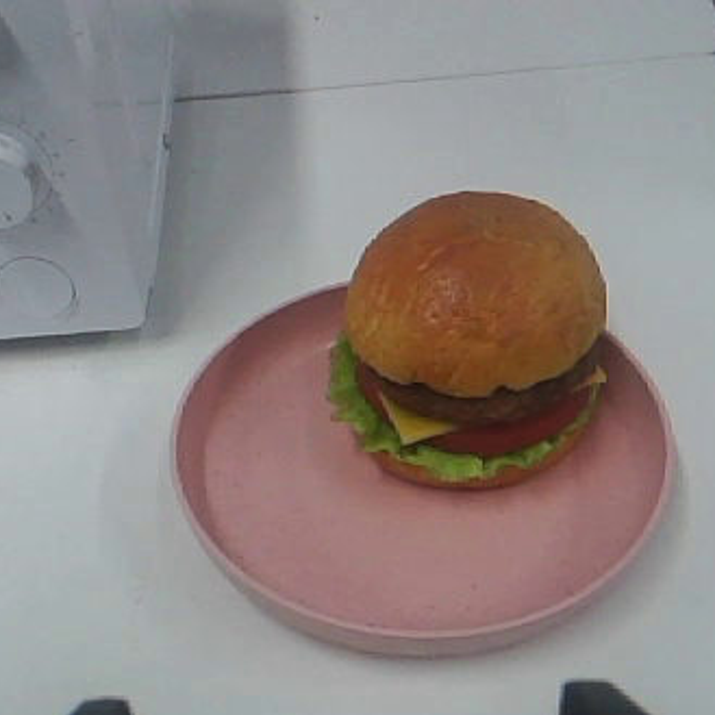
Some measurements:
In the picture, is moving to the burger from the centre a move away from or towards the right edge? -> towards
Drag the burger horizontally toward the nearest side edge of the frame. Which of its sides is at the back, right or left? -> left
